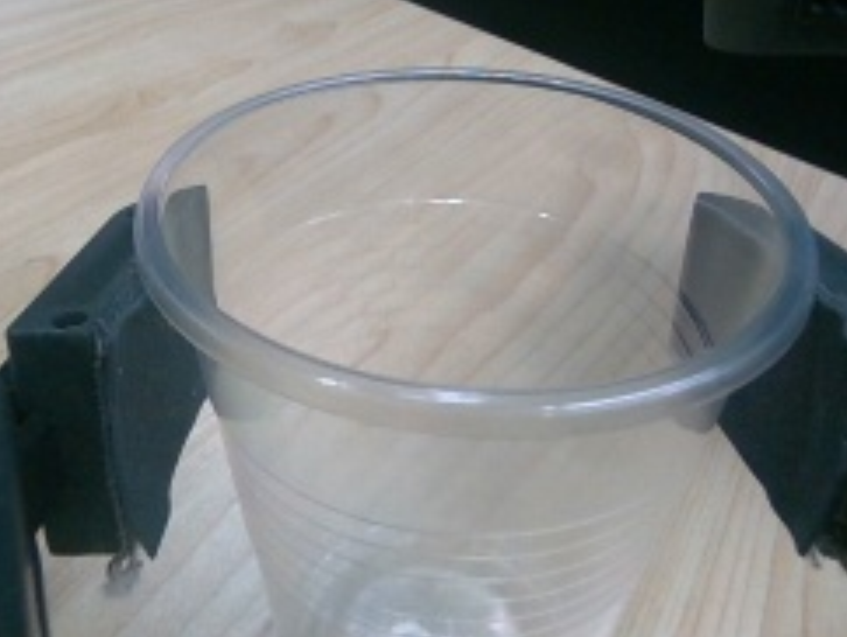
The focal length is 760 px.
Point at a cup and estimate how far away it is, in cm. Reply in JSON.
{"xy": [509, 491], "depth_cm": 6.9}
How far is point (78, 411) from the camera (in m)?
0.072
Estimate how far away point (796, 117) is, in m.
1.029
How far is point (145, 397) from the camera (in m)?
0.080
